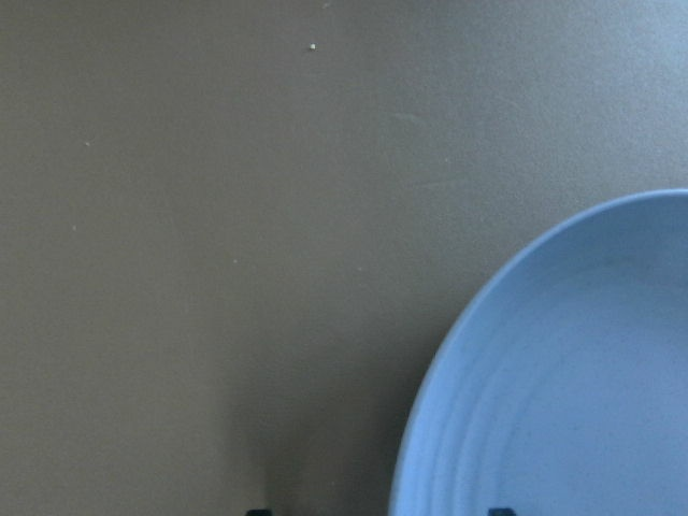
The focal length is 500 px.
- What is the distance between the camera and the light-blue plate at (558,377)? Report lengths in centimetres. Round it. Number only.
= 18
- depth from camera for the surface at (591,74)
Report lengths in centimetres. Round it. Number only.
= 21
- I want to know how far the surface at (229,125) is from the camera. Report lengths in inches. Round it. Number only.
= 7
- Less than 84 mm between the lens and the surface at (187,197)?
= No
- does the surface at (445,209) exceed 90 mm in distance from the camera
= Yes
